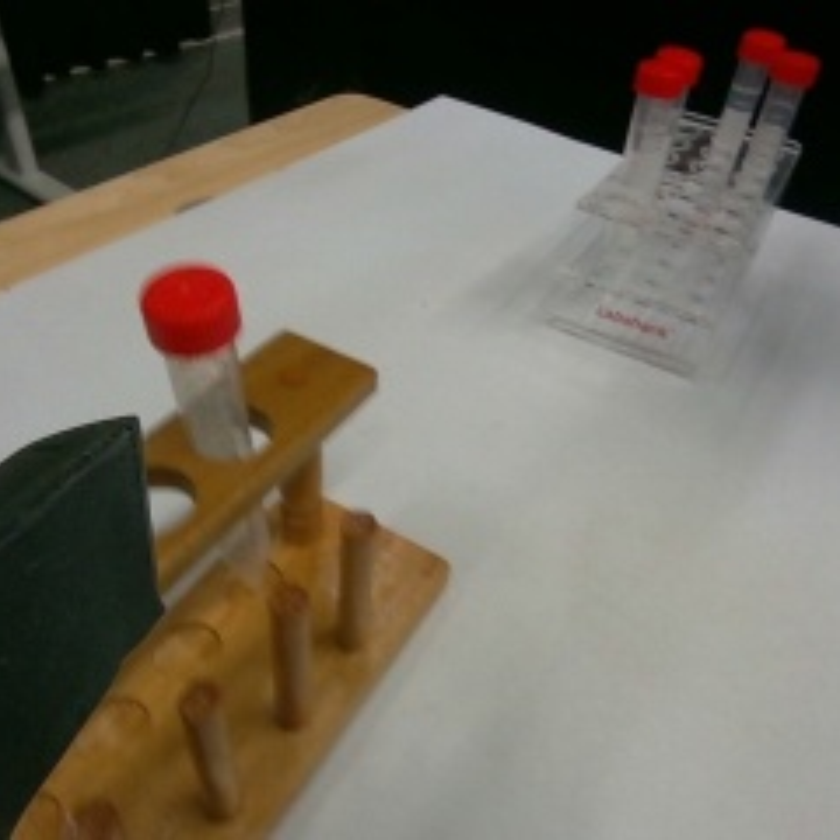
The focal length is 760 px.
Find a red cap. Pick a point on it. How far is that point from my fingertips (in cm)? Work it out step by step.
Where the fingertips would meet: pixel (509, 471), depth ≈ 11.4 cm
Red cap: pixel (190, 295), depth ≈ 16.5 cm
Forward = object depth - fingertip depth = 16.5 - 11.4 = 5.1 cm
Right of the fingertips ≈ -6.5 cm
Down from the fingertips ≈ -3.5 cm
Straight-line distance = sqrt(forward^2 + right^2 + down^2) = sqrt(5.1^2 + (-6.5)^2 + (-3.5)^2) = 9.0 cm
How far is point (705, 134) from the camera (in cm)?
44.4
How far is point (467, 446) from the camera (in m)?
0.33
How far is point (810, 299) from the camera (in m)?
0.45
